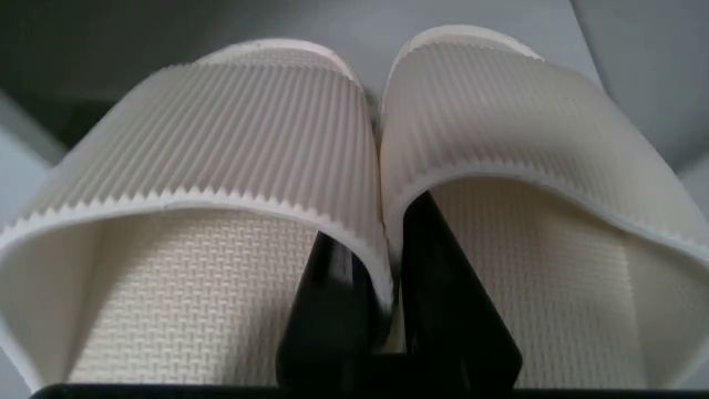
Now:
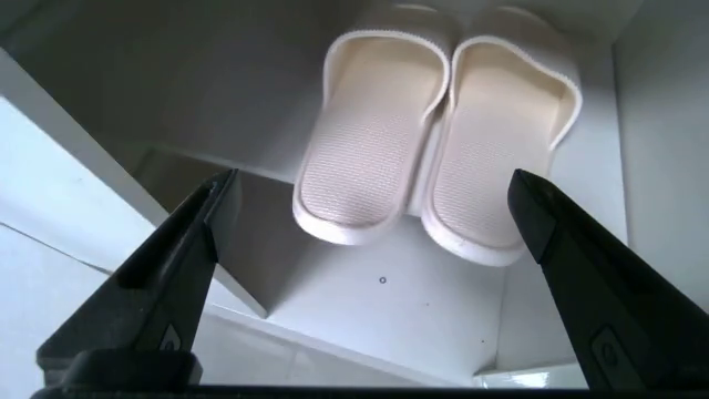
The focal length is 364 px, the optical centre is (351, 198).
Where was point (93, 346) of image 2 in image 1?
on the gripper
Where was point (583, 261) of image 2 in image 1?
on the gripper
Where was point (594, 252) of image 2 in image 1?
on the gripper
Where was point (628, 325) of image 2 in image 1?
on the gripper
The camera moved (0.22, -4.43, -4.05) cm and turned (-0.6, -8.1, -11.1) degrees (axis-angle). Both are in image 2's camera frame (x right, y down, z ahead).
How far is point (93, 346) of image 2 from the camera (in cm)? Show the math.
Match in image 1: it moves with the camera, so can't triangulate
Depth by eye ≈ 6.7 cm
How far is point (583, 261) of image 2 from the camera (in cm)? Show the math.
Match in image 1: it moves with the camera, so can't triangulate
Depth by eye ≈ 9.1 cm
